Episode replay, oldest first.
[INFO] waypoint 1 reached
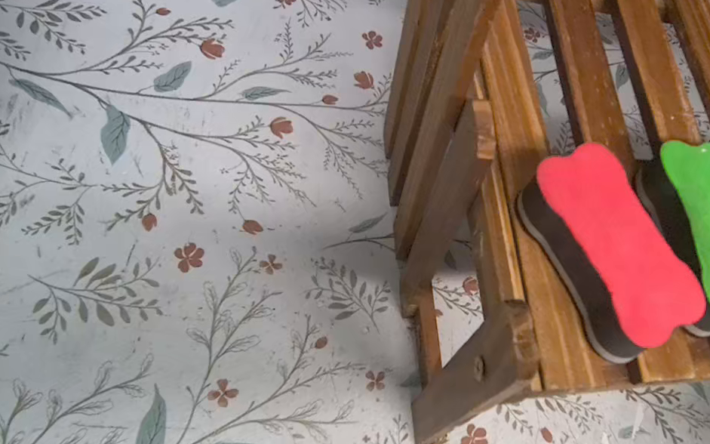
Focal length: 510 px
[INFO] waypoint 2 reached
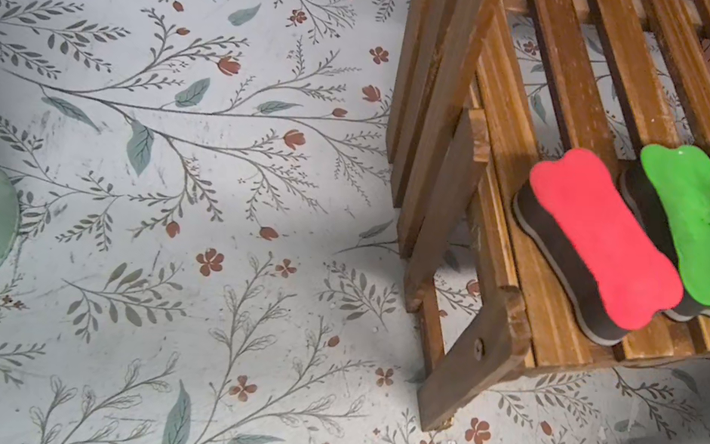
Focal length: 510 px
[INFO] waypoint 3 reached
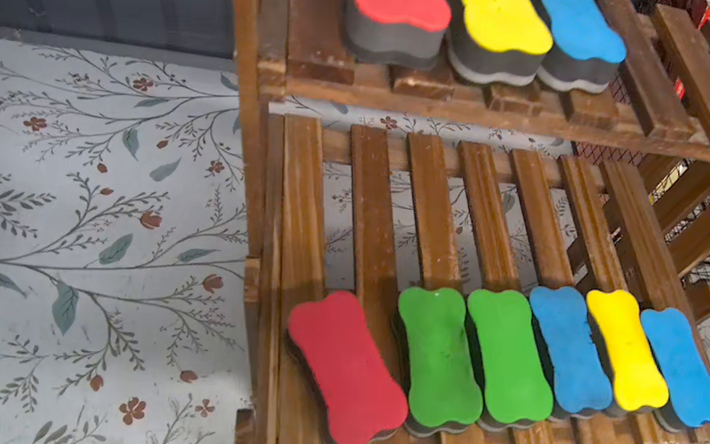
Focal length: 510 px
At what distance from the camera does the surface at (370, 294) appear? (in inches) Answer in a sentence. Its depth is about 11.2 inches.
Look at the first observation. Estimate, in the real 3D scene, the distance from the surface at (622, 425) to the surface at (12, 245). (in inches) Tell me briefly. About 14.6 inches apart.
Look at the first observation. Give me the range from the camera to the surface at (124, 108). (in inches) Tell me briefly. 14.4 inches.
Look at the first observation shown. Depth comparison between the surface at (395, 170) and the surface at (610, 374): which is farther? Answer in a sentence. The surface at (395, 170) lies farther out.
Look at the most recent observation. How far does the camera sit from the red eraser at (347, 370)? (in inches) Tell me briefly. Around 9.4 inches.
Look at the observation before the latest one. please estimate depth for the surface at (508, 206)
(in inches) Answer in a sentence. It's 8.0 inches away.
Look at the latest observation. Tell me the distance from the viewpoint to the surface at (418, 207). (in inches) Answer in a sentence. I'd say 12.7 inches.
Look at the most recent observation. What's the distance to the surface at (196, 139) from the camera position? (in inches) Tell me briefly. Depth: 20.4 inches.
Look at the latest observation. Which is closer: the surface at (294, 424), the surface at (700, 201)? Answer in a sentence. The surface at (294, 424) is nearer the lens.
